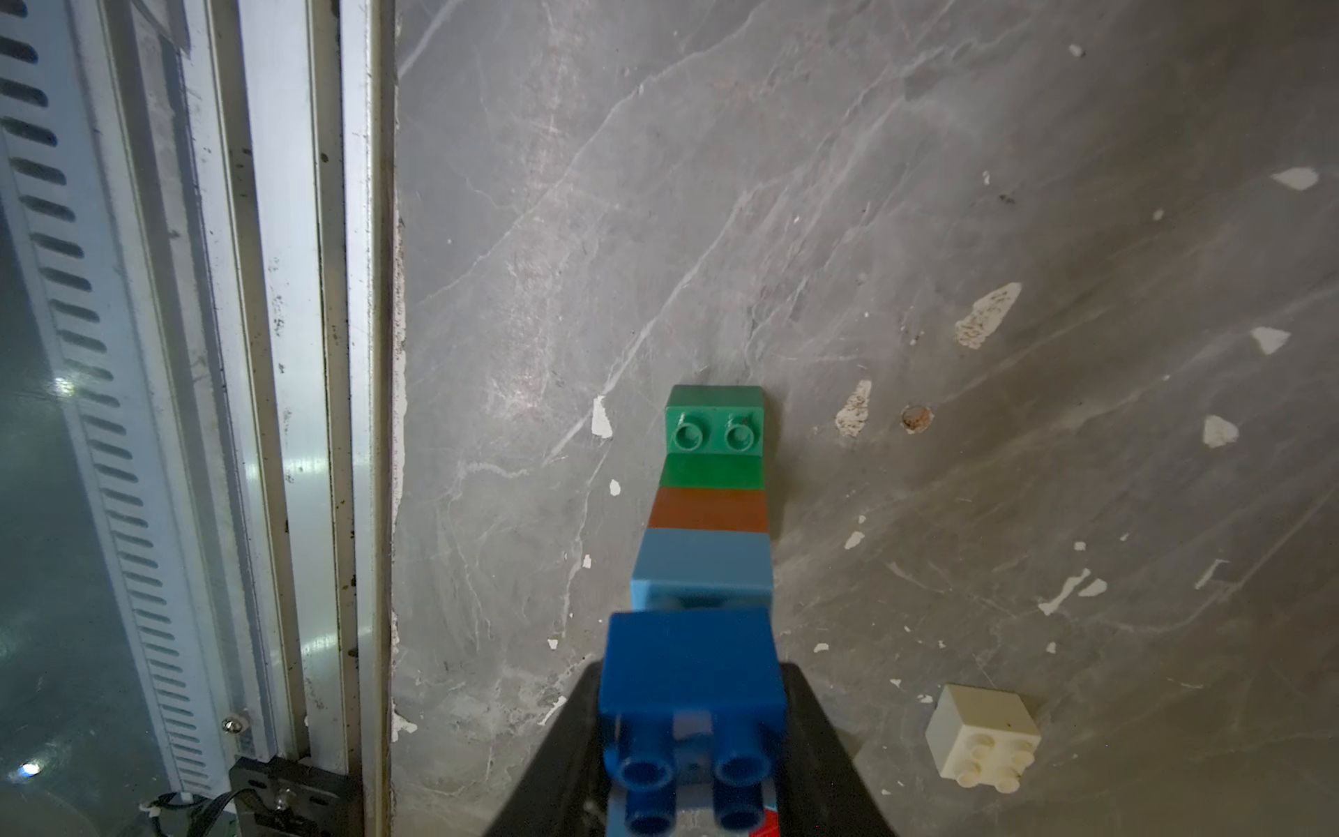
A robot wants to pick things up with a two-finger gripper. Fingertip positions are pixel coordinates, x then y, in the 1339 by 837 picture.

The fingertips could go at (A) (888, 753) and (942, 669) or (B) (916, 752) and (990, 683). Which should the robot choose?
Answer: B

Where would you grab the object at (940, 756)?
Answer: [[886, 741], [1070, 712]]

